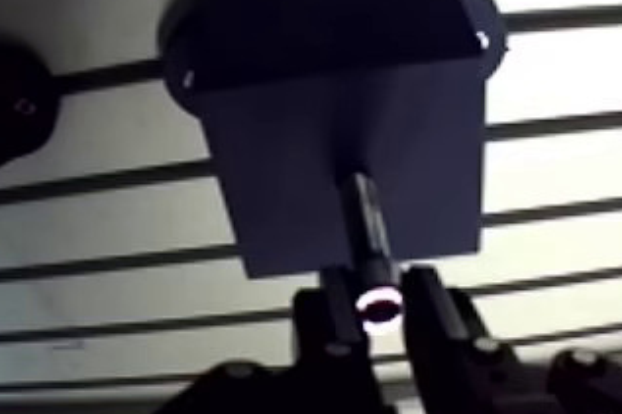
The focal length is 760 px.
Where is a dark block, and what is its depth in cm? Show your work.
Location: (330, 59)
Endpoints: (200, 124), (483, 90)
Size in pixels = √((483 − 200)² + (124 − 90)²) = 285 px
Actual size ≈ 7.3 cm
Distance from the camera = focal length × actual size ÷ size in pixels = 760 × 7.3 ÷ 285 = 19.5 cm
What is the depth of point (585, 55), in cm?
25.4
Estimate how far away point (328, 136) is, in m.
0.20
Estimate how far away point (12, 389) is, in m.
0.43
